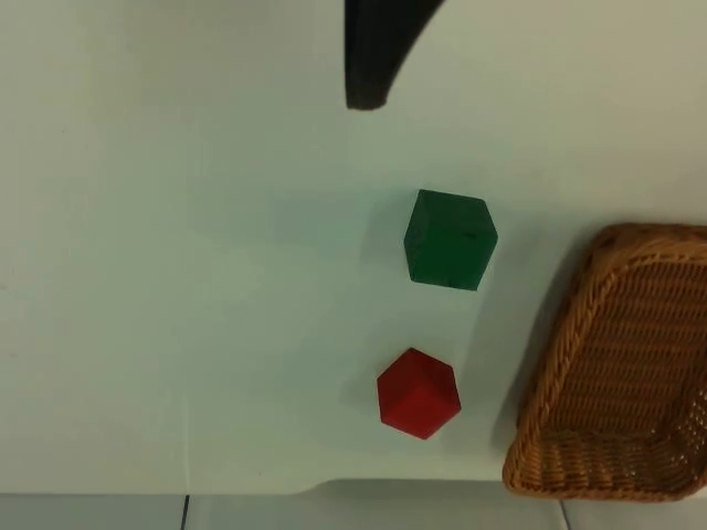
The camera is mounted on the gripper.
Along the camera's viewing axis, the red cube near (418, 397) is 55.1 centimeters out.
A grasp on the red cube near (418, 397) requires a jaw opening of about 7.5 centimeters.
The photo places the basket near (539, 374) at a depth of 56.2 centimeters.
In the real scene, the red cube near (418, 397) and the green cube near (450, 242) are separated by 16.0 centimeters, point to point.
